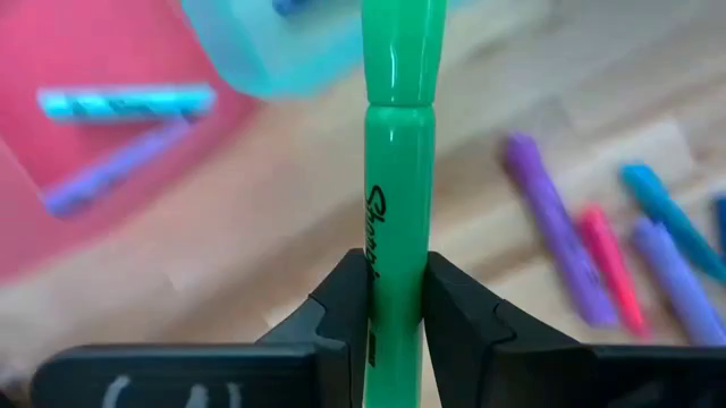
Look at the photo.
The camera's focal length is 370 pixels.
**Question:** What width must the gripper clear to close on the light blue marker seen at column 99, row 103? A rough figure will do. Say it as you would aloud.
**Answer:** Twenty-one millimetres

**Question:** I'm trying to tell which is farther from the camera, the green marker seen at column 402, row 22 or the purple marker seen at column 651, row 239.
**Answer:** The purple marker

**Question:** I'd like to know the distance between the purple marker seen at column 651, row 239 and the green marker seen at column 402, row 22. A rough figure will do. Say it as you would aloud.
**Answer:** Two hundred eighteen millimetres

